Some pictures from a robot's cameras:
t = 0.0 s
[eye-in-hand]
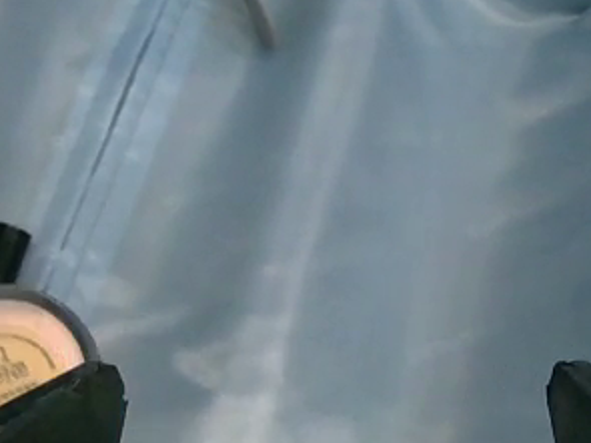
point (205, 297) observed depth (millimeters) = 288
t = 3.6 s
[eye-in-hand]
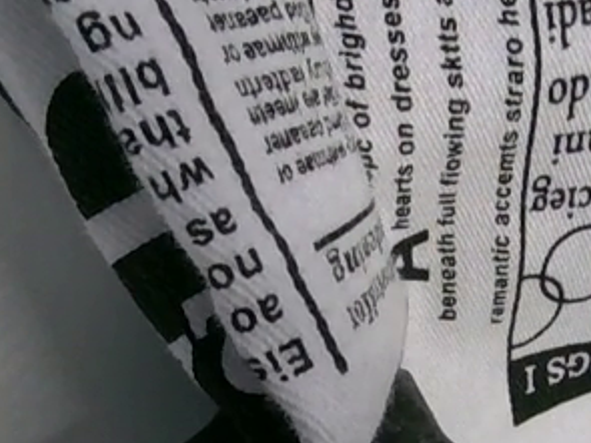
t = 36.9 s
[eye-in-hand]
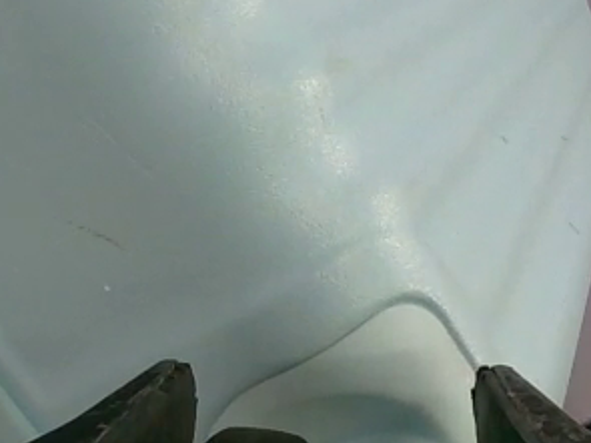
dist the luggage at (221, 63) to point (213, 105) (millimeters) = 13
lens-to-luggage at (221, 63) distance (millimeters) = 241
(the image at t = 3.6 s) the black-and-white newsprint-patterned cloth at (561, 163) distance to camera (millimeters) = 139
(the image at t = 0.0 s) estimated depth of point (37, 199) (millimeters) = 286
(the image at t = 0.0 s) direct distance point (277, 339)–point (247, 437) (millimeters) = 37
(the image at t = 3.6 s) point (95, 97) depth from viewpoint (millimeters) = 100
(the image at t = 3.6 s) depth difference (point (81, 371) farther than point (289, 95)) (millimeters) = 21
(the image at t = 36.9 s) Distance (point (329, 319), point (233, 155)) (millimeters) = 59
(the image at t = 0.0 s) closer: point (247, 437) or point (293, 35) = point (247, 437)
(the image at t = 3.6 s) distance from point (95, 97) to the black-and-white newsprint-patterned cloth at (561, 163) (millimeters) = 83
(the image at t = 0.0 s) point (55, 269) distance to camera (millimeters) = 282
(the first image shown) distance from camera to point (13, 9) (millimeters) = 297
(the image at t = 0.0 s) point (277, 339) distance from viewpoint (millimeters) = 288
